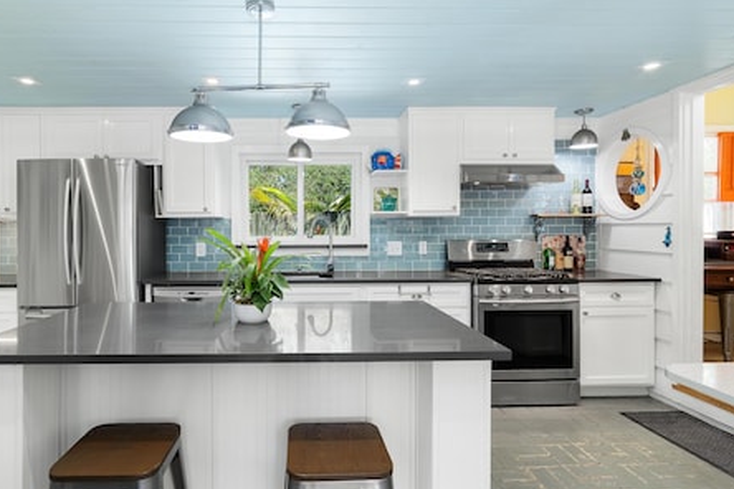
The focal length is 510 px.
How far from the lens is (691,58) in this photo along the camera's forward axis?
333 centimetres

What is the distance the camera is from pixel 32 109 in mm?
3978

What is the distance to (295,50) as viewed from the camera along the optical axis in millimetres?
2847

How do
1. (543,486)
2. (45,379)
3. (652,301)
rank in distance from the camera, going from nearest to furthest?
1. (45,379)
2. (543,486)
3. (652,301)

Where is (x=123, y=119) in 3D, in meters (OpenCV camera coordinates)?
(-2.03, -1.04, 4.08)

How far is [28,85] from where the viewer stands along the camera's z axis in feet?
11.1

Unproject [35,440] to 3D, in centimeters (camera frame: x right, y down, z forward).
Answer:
(-113, 67, 166)

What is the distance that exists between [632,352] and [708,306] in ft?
7.11

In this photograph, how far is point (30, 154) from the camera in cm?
398

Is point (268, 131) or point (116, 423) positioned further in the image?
point (268, 131)

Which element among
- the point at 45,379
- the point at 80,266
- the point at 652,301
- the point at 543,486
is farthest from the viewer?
the point at 652,301

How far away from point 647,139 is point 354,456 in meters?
3.97

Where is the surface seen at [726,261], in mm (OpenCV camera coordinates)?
(3311, 155, 5105)

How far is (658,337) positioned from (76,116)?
5.00 meters

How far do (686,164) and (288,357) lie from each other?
145 inches

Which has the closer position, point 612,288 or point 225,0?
point 225,0

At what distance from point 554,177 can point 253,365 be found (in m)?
3.20

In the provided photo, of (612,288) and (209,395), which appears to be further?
(612,288)

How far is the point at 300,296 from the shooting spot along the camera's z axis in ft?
13.1

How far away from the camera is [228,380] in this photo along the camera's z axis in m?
1.96

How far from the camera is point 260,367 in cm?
197

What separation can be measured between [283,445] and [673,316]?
3.35 meters

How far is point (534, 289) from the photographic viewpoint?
409 centimetres
